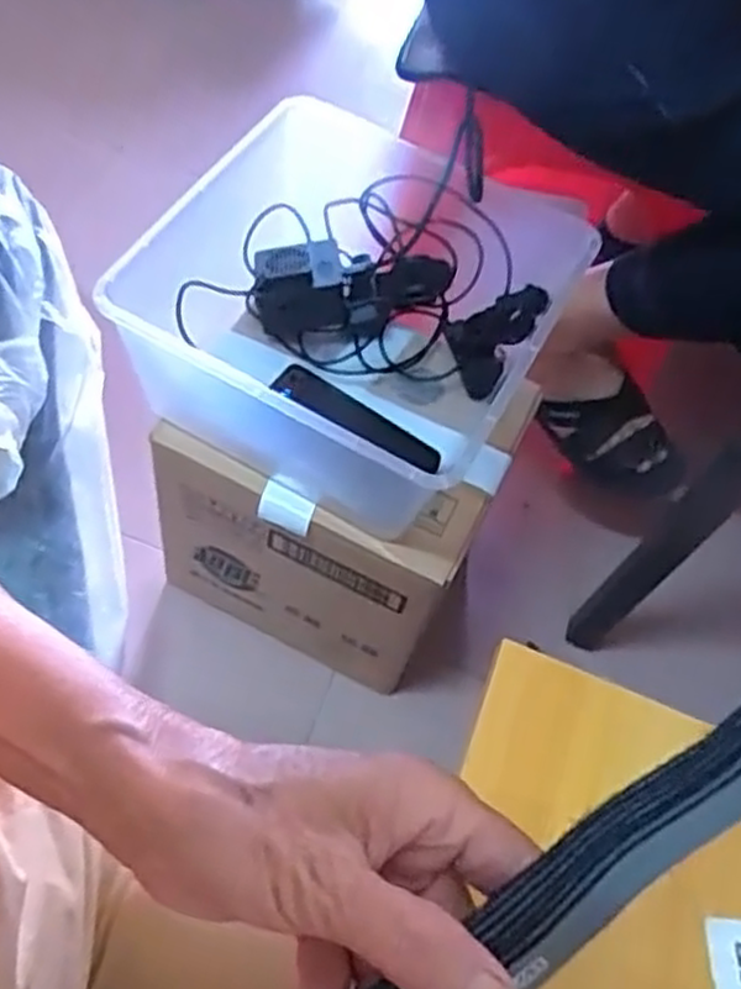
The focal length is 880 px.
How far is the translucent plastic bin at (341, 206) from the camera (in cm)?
74.4
